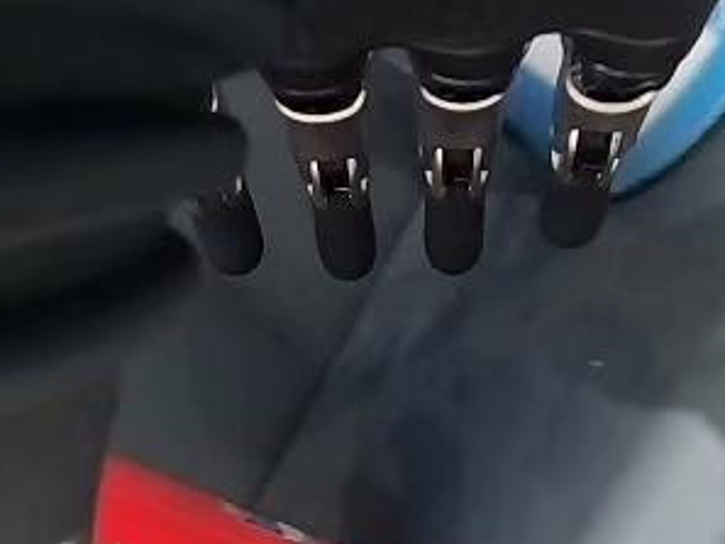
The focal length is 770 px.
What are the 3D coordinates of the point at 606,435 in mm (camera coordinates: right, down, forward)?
(50, 33, 151)

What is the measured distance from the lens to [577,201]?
14.9 cm

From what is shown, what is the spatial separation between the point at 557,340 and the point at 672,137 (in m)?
0.052

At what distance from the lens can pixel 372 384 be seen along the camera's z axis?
281 mm

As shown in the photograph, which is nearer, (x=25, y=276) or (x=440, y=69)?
(x=25, y=276)

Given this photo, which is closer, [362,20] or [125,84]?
[125,84]

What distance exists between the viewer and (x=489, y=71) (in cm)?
12.3

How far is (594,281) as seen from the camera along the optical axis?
0.186 meters

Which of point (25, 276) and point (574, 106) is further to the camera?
point (574, 106)

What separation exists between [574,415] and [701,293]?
37mm

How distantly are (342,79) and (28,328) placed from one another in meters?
0.088

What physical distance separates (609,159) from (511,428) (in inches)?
2.90

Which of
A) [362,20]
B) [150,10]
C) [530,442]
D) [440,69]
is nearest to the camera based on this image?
[150,10]

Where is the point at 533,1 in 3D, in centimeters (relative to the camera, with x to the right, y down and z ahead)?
(1.8, -2.8, 8.2)

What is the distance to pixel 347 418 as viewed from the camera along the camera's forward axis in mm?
285

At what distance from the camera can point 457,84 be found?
127mm

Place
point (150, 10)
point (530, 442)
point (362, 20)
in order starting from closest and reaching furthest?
point (150, 10) < point (362, 20) < point (530, 442)

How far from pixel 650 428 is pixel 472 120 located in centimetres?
6.6

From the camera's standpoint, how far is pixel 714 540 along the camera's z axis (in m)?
0.112

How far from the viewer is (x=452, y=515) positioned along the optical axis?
18.4 cm

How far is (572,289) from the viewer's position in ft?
0.631

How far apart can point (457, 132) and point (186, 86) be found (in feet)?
0.282

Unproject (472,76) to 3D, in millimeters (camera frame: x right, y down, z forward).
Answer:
(17, -30, 124)
